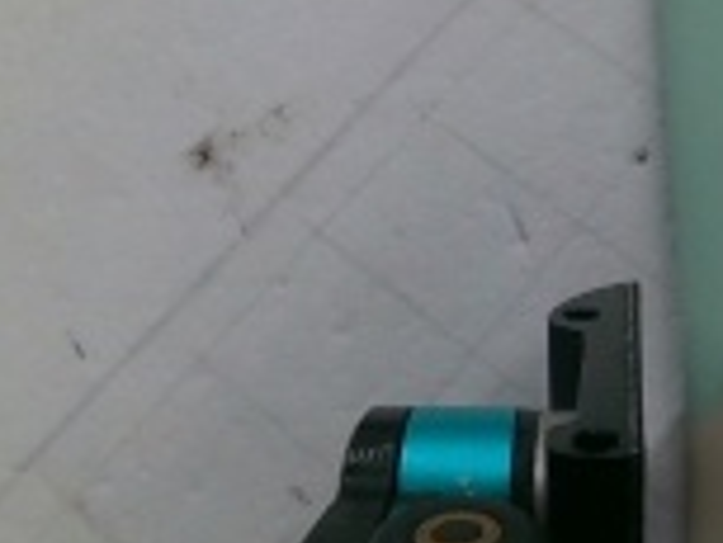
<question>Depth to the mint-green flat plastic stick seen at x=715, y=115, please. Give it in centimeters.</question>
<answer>About 11.7 cm from the camera.</answer>
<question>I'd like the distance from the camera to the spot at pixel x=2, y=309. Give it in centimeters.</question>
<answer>It's roughly 13.2 cm from the lens.</answer>
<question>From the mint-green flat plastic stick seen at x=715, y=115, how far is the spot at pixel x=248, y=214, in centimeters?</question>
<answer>approx 5.7 cm</answer>
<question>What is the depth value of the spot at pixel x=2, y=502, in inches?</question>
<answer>Around 4.8 in.</answer>
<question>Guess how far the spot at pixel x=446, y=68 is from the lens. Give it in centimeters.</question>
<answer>Approximately 13.1 cm.</answer>
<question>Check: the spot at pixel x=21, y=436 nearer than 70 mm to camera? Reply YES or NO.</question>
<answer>NO.</answer>
